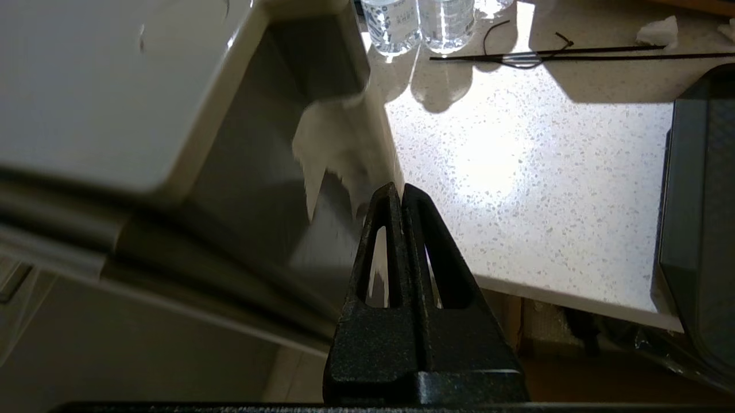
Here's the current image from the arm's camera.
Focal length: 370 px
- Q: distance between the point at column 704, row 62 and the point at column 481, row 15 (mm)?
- 251 millimetres
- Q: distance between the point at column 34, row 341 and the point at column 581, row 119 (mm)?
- 771 millimetres
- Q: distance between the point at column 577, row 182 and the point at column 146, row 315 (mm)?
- 748 millimetres
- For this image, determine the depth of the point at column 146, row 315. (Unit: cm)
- 70.0 centimetres
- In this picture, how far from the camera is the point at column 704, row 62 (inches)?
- 15.0 inches
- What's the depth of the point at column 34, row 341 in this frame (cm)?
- 52.9 centimetres
